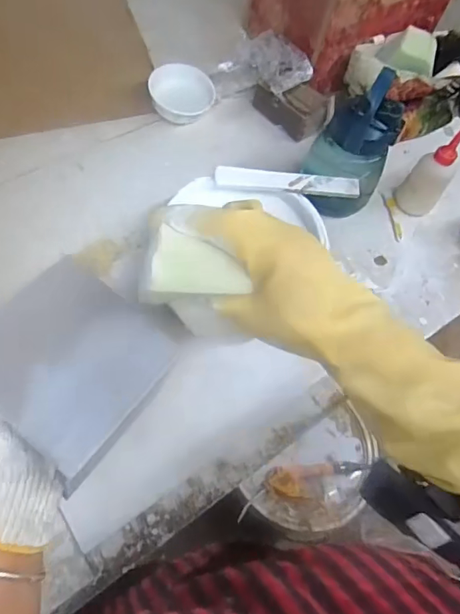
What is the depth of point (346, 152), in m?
0.645
